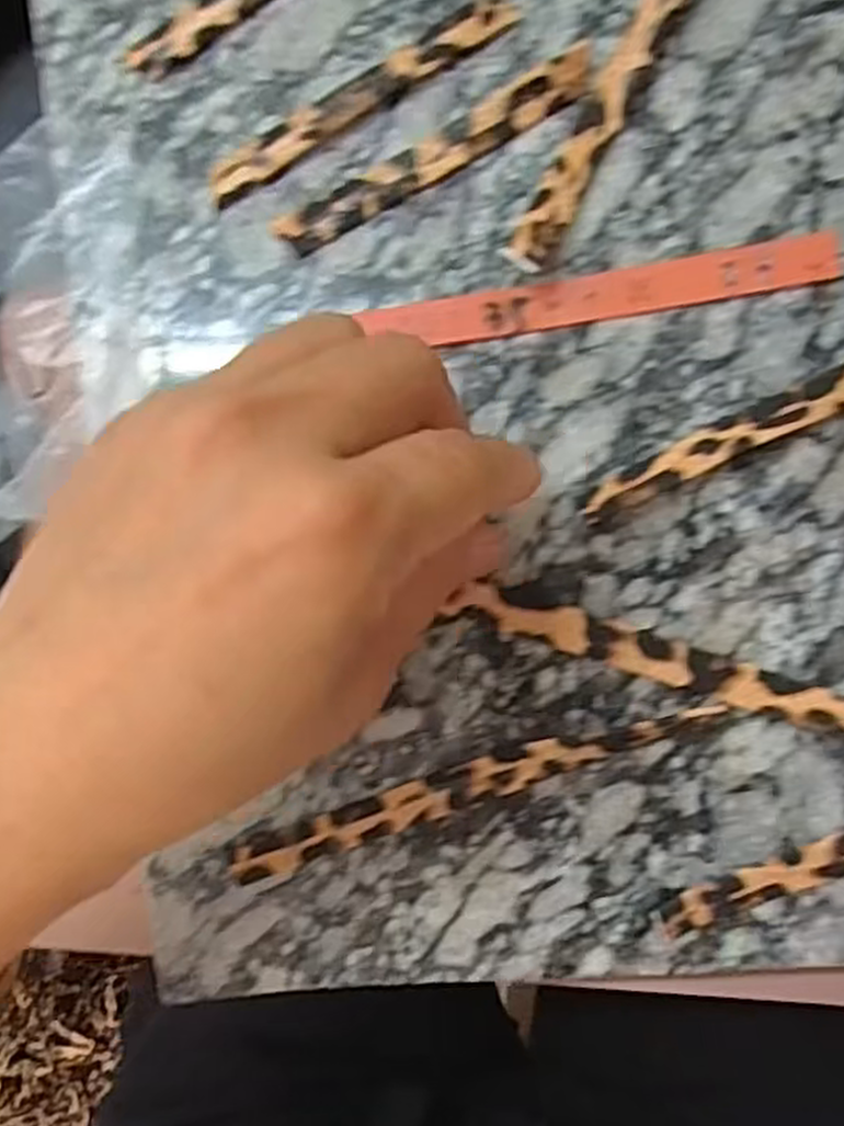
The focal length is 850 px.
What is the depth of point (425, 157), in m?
0.217
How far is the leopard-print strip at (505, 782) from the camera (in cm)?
22.1
